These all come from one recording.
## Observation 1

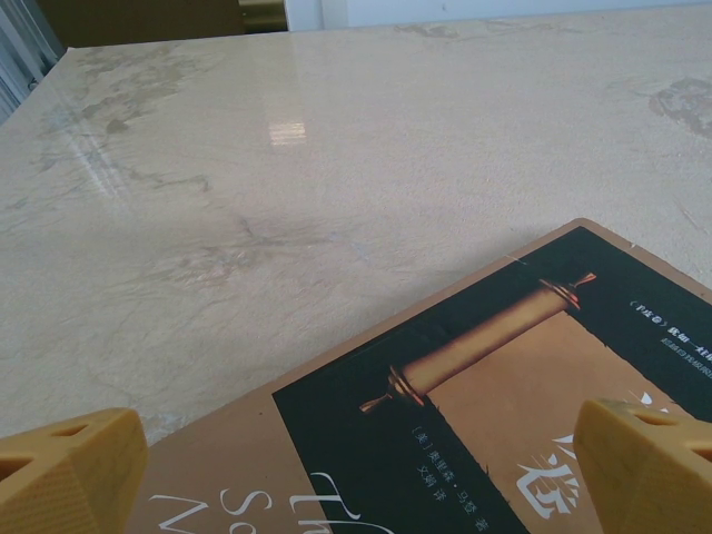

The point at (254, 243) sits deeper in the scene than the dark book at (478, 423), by 9.3 centimetres.
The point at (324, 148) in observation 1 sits 26.8 centimetres from the camera.
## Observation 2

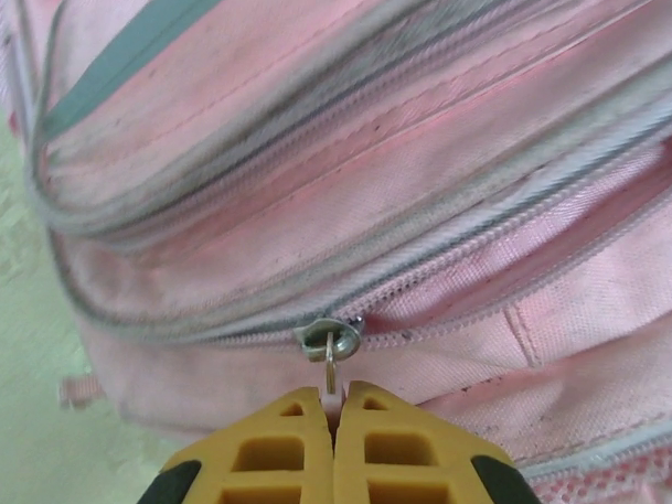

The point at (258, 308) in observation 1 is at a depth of 19.7 centimetres.
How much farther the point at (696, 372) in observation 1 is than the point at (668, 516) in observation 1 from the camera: 6.5 centimetres.
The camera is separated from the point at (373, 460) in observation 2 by 7.3 centimetres.
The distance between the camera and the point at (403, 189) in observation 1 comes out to 24.0 centimetres.
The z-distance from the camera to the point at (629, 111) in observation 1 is 27.4 centimetres.
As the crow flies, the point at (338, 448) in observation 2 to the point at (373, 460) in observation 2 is 1.0 centimetres.
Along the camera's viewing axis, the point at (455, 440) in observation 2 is 6.8 centimetres out.
